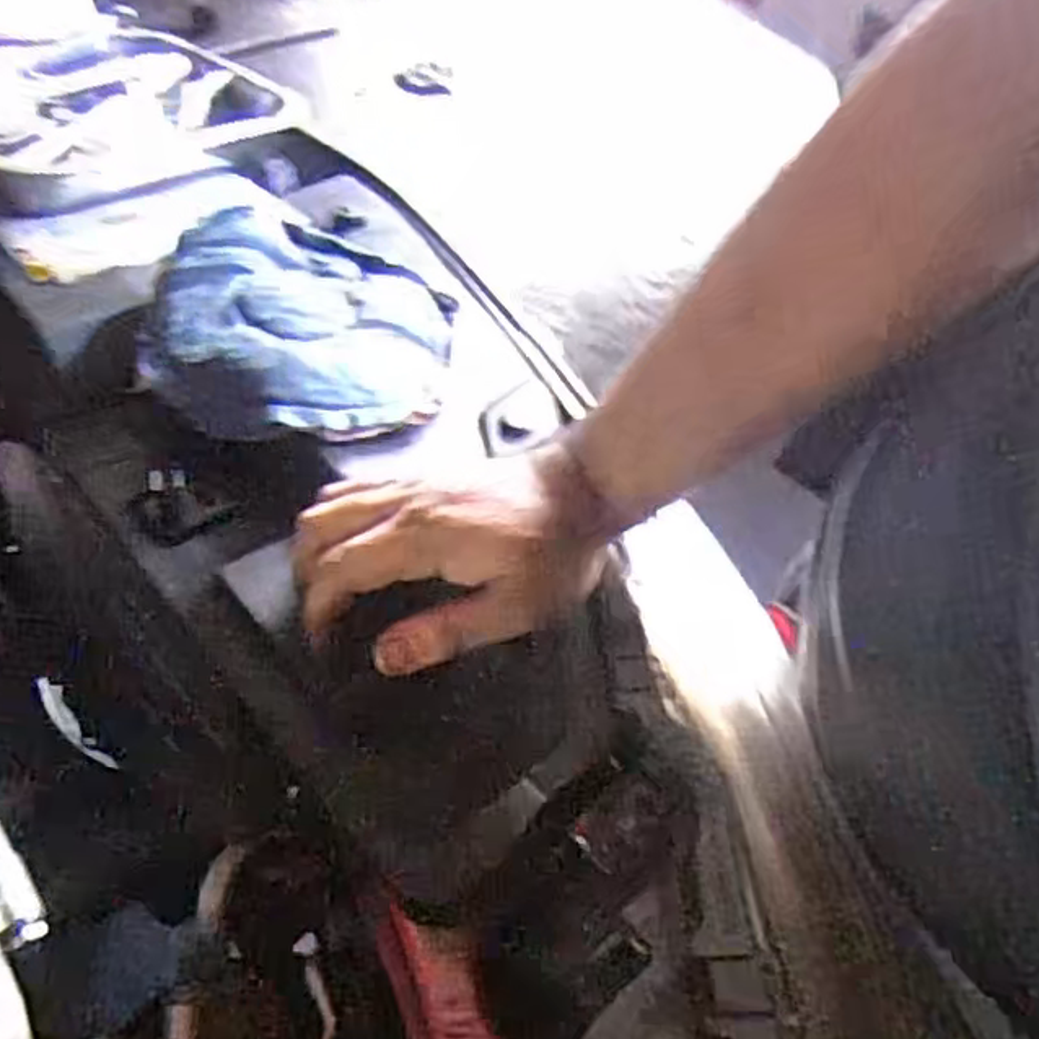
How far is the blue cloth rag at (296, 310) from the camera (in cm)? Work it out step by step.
Opposite edges: (140, 334), (454, 334)
True span: about 17.1 cm
Apparent span = 454 - 140 = 314 px
Focal length: about 970 px
Depth = focal length * true span / apparent span = 970 * 17.1 / 314 = 52.8 cm
